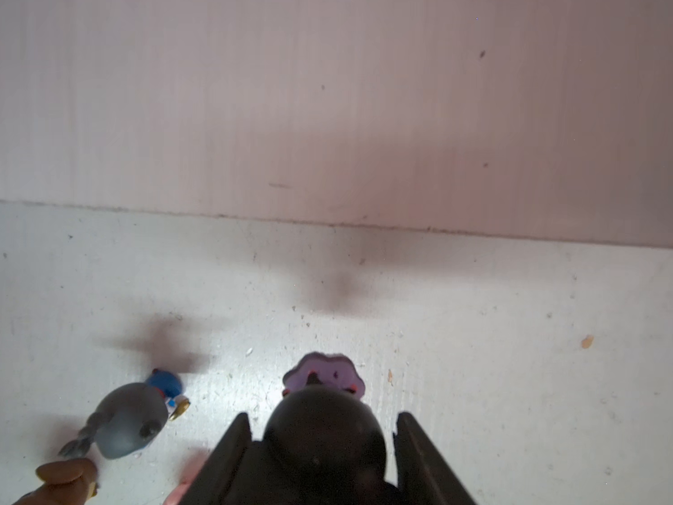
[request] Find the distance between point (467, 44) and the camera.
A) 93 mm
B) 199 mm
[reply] A)
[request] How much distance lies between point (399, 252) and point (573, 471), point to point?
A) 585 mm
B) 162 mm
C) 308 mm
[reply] B)
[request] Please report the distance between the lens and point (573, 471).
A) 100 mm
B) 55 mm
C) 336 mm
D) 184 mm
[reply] D)
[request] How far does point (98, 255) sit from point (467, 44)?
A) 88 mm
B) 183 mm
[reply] B)
